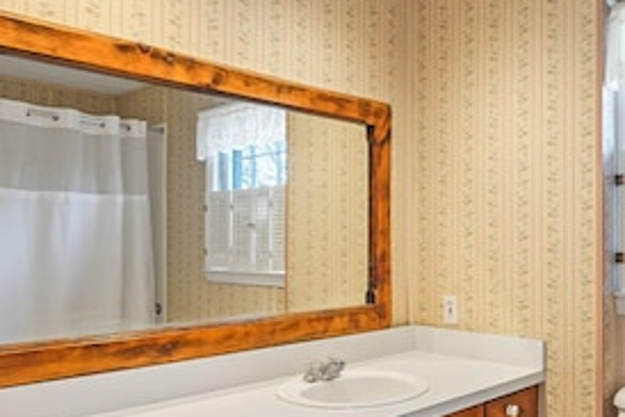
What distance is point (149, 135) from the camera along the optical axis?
1.89 metres

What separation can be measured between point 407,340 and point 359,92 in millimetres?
1002

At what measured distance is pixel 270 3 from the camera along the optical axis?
2.16 metres

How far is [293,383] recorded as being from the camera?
1974 millimetres

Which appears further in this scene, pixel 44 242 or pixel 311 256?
pixel 311 256

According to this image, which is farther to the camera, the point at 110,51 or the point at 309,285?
the point at 309,285

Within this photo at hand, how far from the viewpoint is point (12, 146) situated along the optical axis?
1.67 metres

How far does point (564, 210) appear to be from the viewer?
2.12 m

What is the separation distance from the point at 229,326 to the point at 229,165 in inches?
19.9

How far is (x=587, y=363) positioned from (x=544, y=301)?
26 cm

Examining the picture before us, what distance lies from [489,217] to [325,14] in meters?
0.96

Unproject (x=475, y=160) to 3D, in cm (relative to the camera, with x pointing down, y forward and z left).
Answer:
(-18, 241, -64)

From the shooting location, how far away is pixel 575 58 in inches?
83.7

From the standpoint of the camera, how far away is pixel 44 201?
5.60ft

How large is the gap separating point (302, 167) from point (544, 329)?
1.03 metres

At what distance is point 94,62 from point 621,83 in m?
1.65

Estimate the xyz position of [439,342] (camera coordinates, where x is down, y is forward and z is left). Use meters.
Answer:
(0.54, 2.46, -0.51)

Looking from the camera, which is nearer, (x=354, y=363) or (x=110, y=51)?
(x=110, y=51)

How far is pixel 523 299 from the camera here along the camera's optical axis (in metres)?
2.22

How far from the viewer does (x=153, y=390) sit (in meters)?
1.78

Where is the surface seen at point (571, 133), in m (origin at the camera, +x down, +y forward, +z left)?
(-0.26, 2.12, -0.90)
